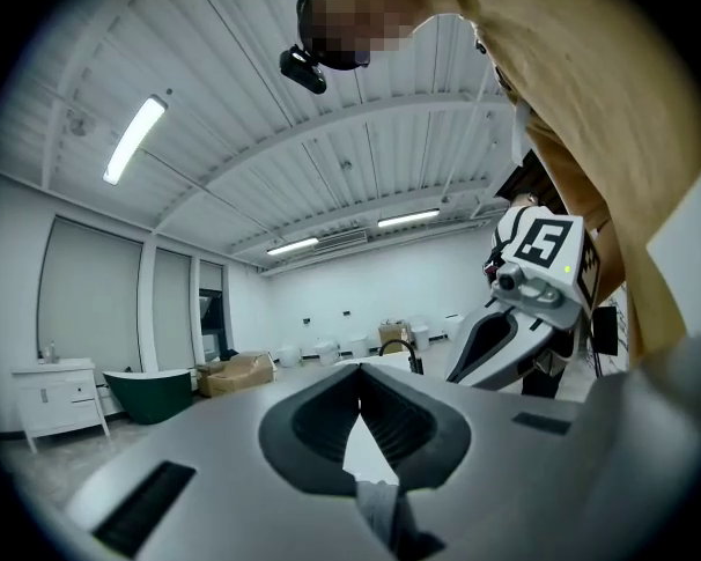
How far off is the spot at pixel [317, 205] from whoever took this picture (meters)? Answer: 2.830 m
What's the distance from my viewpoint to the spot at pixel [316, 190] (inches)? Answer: 96.9 in
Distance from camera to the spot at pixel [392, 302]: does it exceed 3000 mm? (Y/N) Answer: Y
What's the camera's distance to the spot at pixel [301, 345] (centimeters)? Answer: 448.7 cm
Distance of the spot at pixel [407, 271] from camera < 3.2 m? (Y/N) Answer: N
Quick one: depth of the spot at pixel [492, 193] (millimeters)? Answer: 2611 mm
